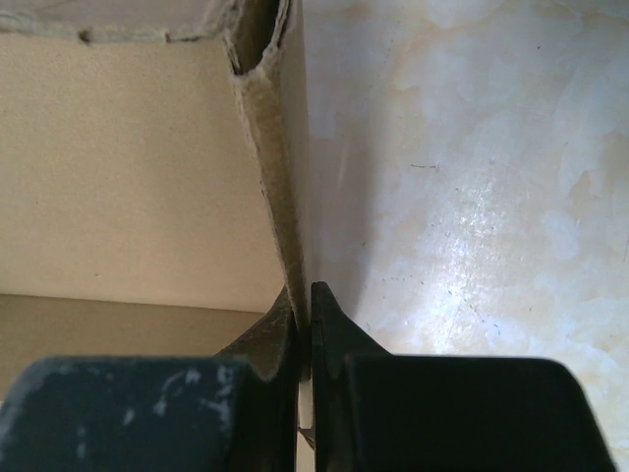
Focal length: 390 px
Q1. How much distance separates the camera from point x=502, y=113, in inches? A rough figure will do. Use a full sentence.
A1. From the lens, point x=502, y=113 is about 7 in away.

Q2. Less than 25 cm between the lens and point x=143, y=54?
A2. yep

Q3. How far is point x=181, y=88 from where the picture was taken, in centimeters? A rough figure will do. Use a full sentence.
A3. The estimated depth of point x=181, y=88 from the camera is 16 cm.

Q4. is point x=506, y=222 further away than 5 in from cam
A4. yep

